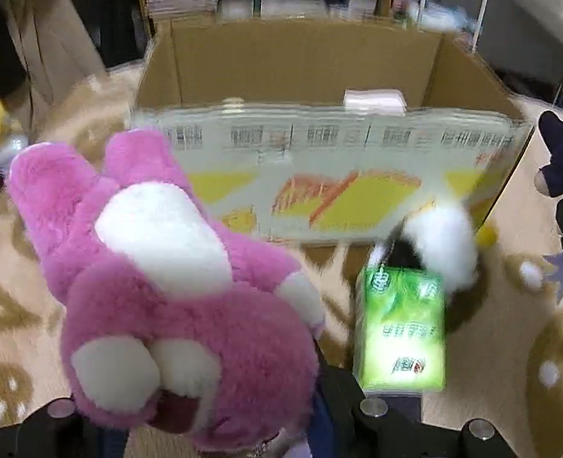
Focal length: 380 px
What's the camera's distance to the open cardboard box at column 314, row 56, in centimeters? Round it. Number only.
29
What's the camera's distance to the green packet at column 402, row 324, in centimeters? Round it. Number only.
20
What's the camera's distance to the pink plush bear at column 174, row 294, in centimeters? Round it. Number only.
8
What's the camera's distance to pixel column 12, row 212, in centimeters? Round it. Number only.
28
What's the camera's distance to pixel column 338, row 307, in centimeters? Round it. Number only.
24
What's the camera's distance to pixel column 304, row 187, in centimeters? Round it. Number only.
22
